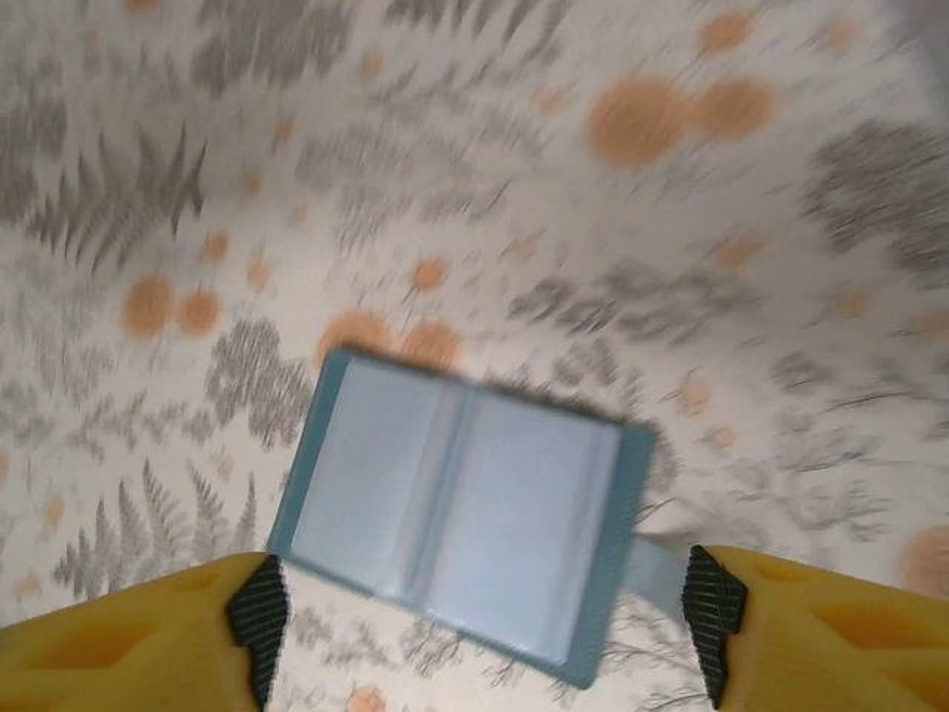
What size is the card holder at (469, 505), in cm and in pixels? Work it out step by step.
Actual size ≈ 15.7 cm
Opposite edges: (291, 472), (623, 561)
Size in pixels = √((623 - 291)² + (561 - 472)²) = 344 px
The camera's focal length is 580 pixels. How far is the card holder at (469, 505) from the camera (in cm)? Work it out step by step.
Depth = focal length · actual size / size in pixels = 580 · 15.7 / 344 = 26.5 cm
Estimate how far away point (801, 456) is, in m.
0.218
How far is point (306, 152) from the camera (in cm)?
32.6
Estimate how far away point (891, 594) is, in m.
0.071
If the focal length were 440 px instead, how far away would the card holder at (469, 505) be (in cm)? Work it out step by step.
Depth = focal length · actual size / size in pixels = 440 · 15.7 / 344 = 20.1 cm
